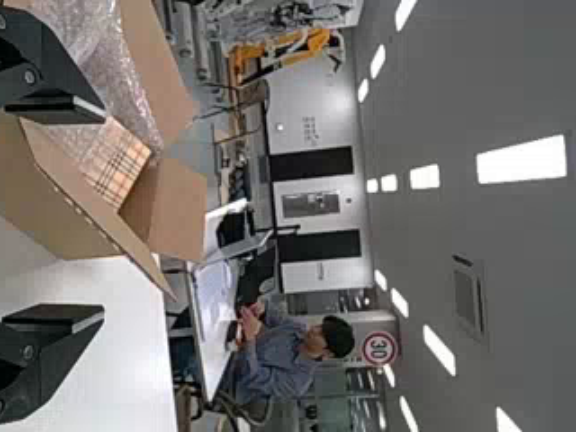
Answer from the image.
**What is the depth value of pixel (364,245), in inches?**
326.9 in.

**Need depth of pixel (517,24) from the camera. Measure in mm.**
2981 mm.

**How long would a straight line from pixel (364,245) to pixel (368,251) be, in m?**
0.143 m.

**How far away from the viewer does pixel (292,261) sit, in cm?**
822.2 cm.

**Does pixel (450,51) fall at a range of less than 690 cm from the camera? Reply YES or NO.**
YES.

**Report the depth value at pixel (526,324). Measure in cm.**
327.3 cm.

